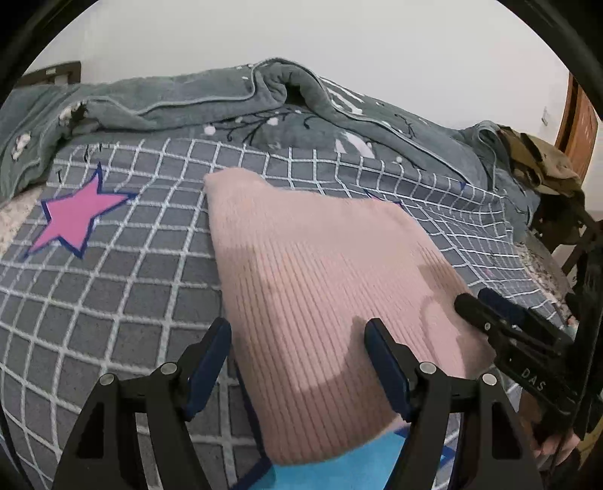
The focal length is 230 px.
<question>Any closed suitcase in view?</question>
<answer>no</answer>
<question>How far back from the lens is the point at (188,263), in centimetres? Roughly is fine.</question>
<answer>19</answer>
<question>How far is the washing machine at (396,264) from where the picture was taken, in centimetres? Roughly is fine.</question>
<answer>not in frame</answer>
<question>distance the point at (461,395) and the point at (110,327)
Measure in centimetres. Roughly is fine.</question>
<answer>21</answer>
